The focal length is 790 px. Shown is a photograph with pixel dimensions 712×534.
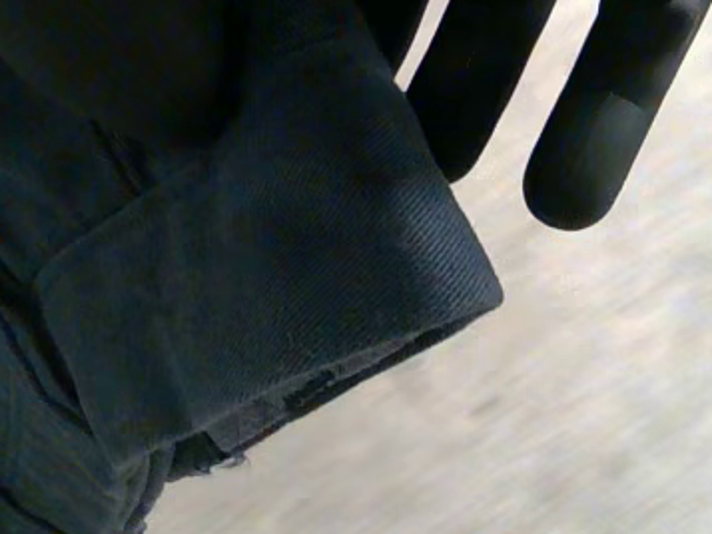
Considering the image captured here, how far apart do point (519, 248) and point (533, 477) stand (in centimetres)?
16.7

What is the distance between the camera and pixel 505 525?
0.557 meters

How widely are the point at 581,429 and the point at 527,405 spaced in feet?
0.146

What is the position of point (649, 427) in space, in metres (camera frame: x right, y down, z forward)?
(0.218, 0.119, 0.602)

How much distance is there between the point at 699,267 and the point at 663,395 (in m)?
0.112

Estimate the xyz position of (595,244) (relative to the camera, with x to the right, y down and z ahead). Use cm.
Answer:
(18.8, -1.9, 62.8)

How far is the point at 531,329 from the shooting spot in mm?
597

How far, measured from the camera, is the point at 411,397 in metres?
0.562

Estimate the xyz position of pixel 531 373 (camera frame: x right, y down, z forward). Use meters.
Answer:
(0.128, 0.077, 0.589)

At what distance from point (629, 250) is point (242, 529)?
36.3cm

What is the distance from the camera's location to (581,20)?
675 millimetres

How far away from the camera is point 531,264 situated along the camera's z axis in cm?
60.9

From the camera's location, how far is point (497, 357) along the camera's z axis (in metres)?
0.585

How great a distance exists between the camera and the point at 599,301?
616 mm

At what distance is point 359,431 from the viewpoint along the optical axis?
1.794 feet

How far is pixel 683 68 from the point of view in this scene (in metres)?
0.691
